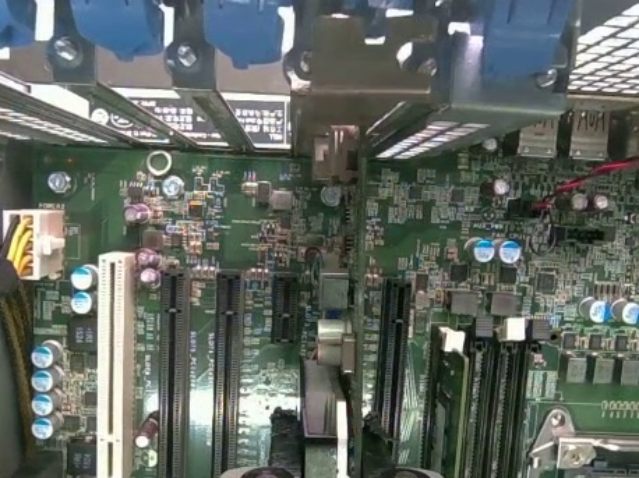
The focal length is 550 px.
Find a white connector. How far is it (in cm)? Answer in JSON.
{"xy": [112, 356], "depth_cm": 19.9}
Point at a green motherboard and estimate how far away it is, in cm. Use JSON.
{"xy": [246, 218], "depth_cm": 20.4}
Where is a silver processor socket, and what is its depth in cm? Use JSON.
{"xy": [617, 461], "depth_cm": 21.3}
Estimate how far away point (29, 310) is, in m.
0.205
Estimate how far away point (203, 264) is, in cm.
20.5
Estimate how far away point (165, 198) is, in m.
0.203
